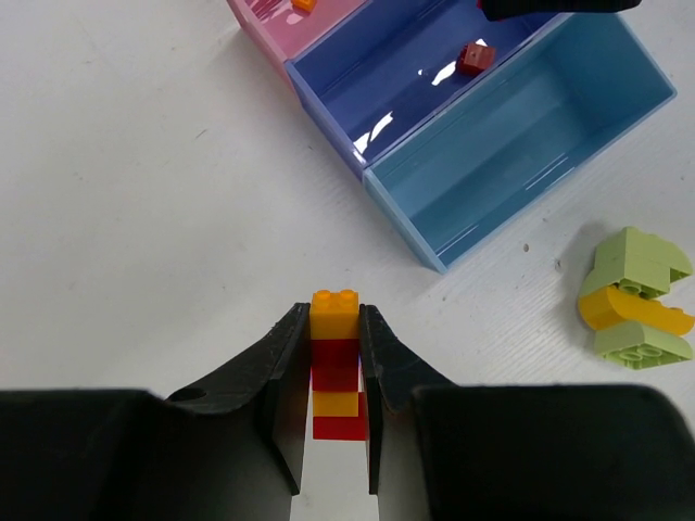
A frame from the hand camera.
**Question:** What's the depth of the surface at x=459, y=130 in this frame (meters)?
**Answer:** 0.304m

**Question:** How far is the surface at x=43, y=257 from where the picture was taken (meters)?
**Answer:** 0.318m

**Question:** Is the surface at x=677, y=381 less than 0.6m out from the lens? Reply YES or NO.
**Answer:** YES

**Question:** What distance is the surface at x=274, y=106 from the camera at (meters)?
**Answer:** 0.310m

